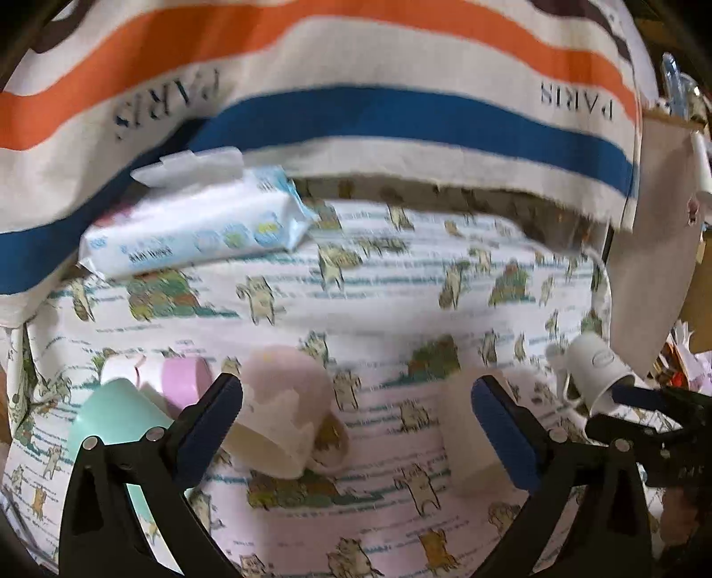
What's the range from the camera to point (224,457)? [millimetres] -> 196 mm
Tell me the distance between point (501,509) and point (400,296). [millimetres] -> 232 mm
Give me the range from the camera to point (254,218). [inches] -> 7.6 in
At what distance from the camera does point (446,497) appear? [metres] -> 0.178 m
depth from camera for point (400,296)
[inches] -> 10.6 in
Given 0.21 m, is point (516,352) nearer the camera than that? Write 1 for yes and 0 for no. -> 0
